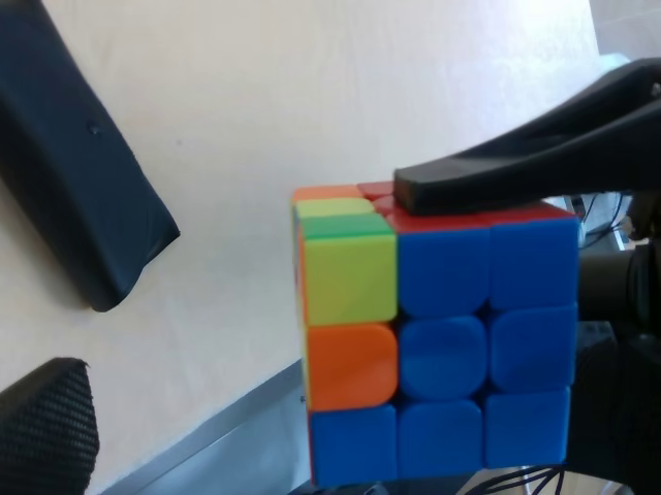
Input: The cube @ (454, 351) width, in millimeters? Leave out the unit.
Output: 18
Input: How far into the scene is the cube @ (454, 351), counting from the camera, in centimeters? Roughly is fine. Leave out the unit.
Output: 13
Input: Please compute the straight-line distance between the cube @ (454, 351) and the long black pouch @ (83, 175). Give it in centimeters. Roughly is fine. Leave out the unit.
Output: 27
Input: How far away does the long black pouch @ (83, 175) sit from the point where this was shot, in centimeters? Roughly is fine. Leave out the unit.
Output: 34
